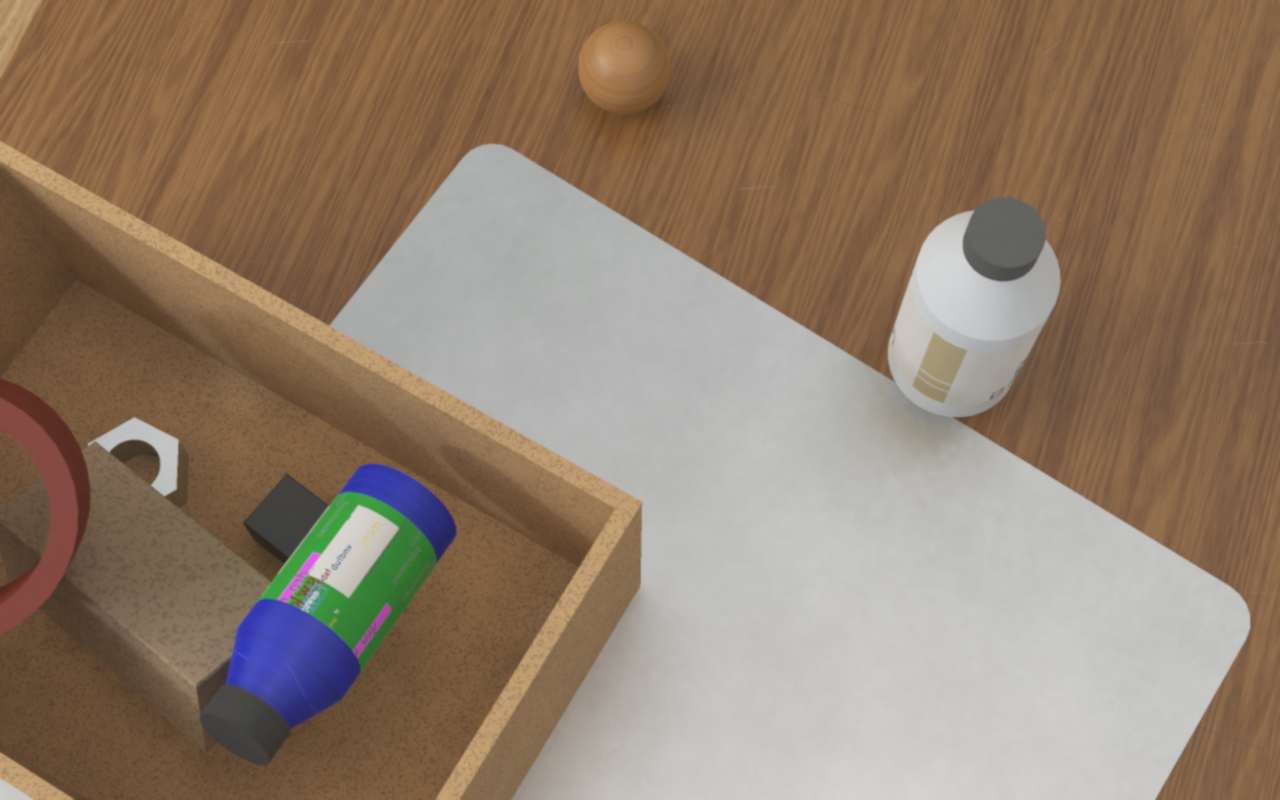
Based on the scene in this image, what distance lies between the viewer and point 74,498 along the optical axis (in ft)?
2.163

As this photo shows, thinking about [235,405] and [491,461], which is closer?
[491,461]

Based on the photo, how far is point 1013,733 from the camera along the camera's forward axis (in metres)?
0.767

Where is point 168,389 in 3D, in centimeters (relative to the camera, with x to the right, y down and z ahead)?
(-20.9, -0.5, 81.6)

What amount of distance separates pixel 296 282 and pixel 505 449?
198 mm

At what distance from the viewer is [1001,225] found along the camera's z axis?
0.708 meters

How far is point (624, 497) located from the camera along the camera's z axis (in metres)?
0.677

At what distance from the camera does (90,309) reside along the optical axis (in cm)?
82.9

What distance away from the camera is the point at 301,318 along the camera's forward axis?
0.701m

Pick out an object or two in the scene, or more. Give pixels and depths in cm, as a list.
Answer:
- box (141, 589): 70.5 cm
- block (285, 518): 76.6 cm

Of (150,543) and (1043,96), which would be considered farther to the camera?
(1043,96)

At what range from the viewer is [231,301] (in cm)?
71.8

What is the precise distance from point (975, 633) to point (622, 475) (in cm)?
16.6

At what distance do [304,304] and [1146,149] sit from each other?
39.8 centimetres

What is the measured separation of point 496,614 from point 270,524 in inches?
4.01

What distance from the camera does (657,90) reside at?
2.773ft

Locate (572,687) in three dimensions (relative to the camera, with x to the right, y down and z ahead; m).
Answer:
(-0.028, 0.118, 0.754)

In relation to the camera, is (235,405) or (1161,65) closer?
(235,405)
